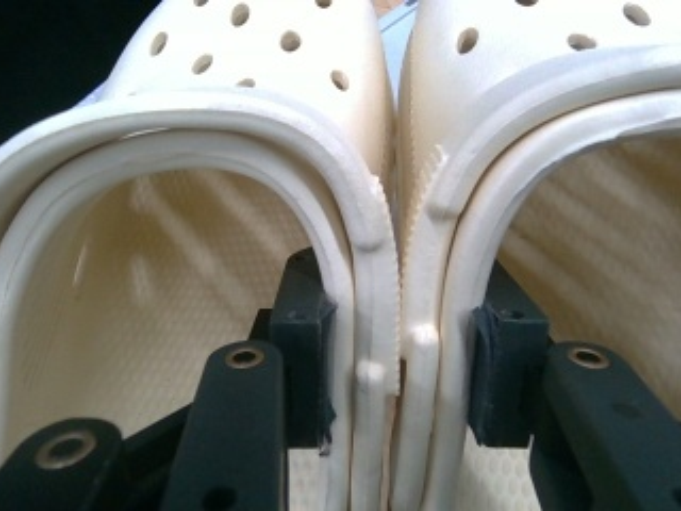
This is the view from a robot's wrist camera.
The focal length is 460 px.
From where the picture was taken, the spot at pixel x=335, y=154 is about 79 mm away.
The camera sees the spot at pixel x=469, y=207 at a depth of 81 mm.
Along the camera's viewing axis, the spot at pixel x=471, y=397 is 86 mm out.
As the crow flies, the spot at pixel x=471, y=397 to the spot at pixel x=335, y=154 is 51 mm.
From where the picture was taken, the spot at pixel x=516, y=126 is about 76 mm away.
